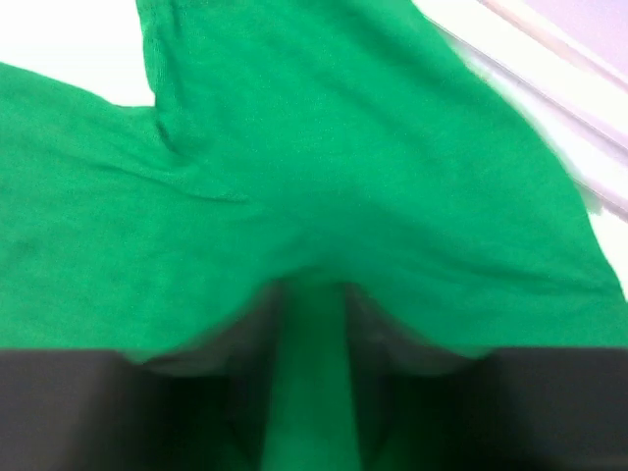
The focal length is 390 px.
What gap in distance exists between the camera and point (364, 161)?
6.53 inches

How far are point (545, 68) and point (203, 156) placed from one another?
6.23 inches

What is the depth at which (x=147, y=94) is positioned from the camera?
159mm

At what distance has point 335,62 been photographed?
168 mm

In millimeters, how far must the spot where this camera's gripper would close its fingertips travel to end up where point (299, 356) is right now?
30

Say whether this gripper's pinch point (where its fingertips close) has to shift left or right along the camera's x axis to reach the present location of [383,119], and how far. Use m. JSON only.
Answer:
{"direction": "right", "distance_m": 0.032}

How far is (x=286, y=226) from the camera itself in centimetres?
16.3

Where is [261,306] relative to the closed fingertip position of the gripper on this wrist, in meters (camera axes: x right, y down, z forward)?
(-0.014, 0.000, -0.038)

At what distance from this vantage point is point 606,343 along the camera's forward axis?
17.1cm

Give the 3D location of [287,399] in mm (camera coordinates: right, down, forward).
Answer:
(-9, 65, 152)

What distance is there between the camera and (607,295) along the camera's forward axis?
174 mm

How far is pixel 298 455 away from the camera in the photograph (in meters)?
0.154

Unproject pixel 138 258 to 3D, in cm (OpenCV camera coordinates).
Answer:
(-6.9, 1.0, 15.4)

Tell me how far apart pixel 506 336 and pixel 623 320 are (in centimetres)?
5.7

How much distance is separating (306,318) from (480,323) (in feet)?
0.251

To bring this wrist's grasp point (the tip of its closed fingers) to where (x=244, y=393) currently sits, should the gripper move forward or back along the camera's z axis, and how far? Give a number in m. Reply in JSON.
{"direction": "back", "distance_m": 0.077}

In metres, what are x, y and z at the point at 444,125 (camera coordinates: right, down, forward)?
(0.059, -0.048, 0.171)

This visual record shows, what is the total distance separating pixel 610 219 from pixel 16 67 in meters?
0.261

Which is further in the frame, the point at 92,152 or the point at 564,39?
the point at 564,39

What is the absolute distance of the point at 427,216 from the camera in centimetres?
16.6

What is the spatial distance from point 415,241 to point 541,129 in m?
0.080

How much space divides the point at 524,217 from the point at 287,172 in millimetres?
107

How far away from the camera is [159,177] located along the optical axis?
0.157 metres

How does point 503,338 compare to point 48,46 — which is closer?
point 48,46
